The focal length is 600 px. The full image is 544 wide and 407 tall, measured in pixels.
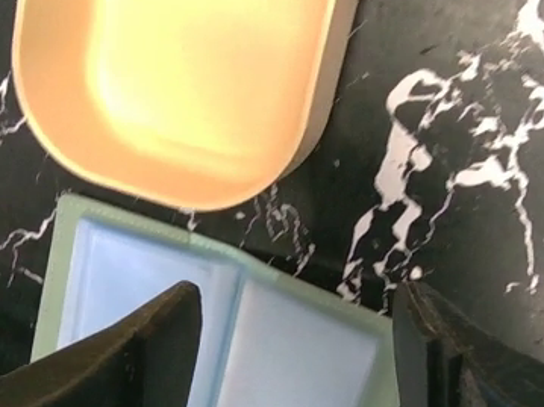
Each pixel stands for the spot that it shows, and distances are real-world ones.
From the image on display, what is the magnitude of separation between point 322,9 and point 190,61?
53 millimetres

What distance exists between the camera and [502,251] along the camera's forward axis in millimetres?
211

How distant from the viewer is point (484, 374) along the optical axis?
8.1 cm

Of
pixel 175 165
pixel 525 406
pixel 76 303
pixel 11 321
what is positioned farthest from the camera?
pixel 11 321

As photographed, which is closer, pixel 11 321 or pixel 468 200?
pixel 468 200

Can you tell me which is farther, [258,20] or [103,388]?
[258,20]

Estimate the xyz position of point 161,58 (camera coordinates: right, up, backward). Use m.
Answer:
(-0.041, 0.055, -0.231)

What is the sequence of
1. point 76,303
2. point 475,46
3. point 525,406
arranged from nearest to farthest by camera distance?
point 525,406
point 475,46
point 76,303

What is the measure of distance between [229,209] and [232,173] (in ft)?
0.055

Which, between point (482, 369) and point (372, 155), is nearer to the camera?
point (482, 369)

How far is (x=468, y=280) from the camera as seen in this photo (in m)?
0.216

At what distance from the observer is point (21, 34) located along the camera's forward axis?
20.0cm

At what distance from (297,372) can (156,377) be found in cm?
12.2

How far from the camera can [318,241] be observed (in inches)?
9.07

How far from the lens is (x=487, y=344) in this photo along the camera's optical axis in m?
0.095

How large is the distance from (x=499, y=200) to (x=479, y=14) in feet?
0.213

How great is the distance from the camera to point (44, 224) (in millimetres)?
265

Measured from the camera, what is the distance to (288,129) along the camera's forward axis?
0.221 metres

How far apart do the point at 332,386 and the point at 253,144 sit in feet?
0.306

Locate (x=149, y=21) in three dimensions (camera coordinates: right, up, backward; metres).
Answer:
(-0.045, 0.068, -0.230)

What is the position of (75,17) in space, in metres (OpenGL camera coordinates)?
(-0.069, 0.066, -0.219)

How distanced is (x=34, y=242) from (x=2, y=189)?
0.086 ft

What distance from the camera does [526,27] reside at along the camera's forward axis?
0.196m
